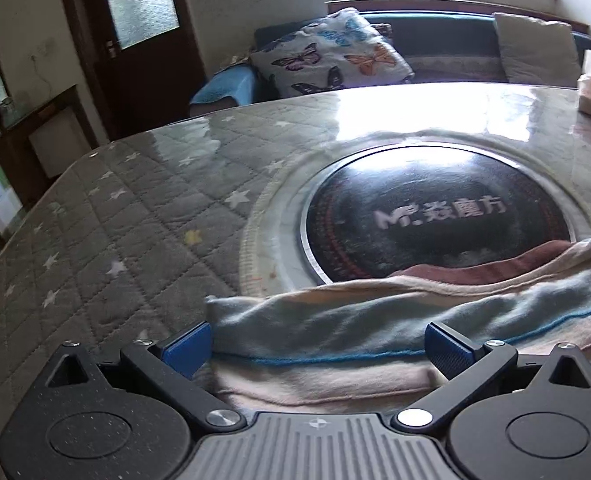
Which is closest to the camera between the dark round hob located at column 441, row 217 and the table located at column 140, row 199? the dark round hob
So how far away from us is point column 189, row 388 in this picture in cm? roughly 7.4 cm
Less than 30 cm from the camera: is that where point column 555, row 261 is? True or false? true
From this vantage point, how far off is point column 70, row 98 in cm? roughly 173.3 cm
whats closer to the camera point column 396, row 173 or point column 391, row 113 point column 396, row 173
